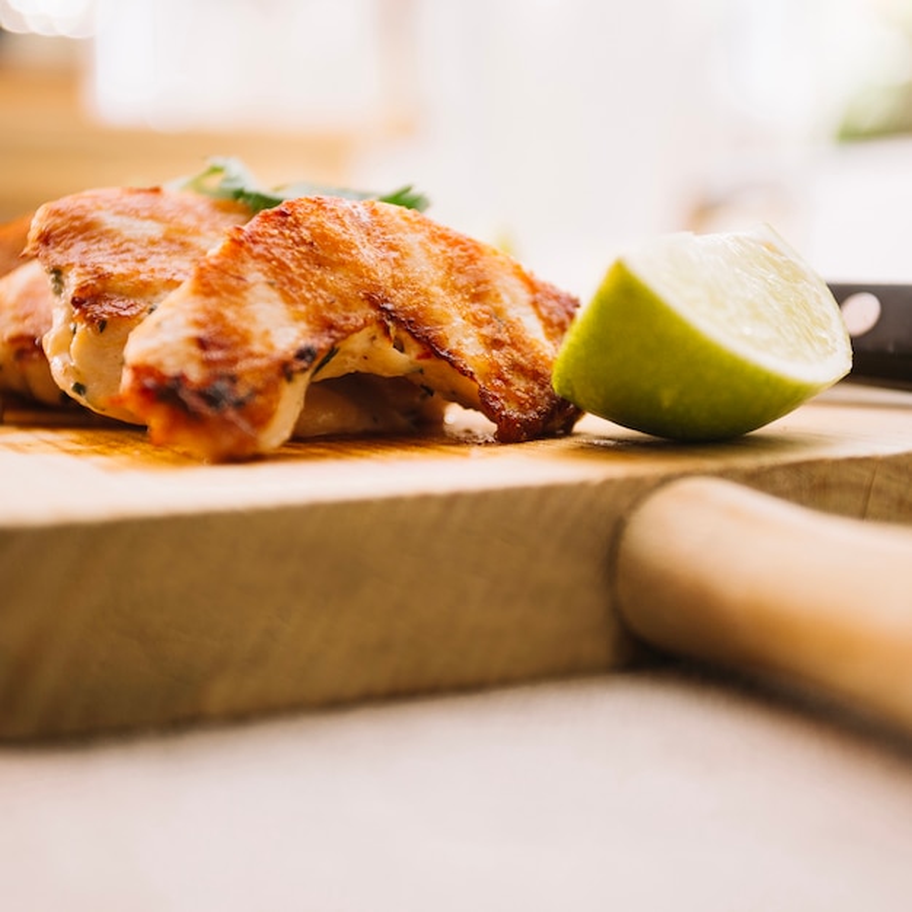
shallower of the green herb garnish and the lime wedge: lime wedge
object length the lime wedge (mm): 50
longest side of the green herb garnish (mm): 51
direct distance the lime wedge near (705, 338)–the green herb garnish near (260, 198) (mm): 103
